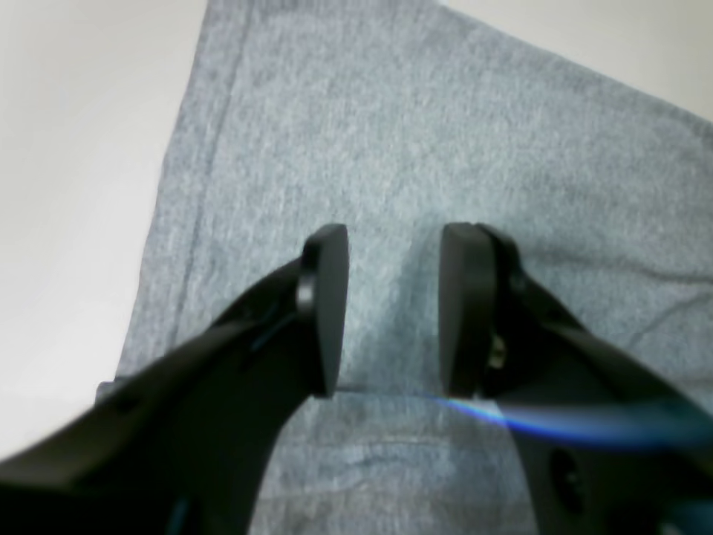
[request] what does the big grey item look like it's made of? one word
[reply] fabric
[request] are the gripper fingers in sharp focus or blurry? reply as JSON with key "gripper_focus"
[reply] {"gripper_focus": "blurry"}
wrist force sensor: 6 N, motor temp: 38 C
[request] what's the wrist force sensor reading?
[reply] 6 N
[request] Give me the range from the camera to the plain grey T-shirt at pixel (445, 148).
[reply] Roughly 23.5 centimeters.
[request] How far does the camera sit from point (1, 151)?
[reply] The depth is 20.8 centimeters.
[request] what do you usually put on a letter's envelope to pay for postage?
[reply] a stamp
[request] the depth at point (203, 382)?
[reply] It's roughly 6.8 centimeters from the lens.
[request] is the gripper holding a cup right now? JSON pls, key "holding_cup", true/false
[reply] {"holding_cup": false}
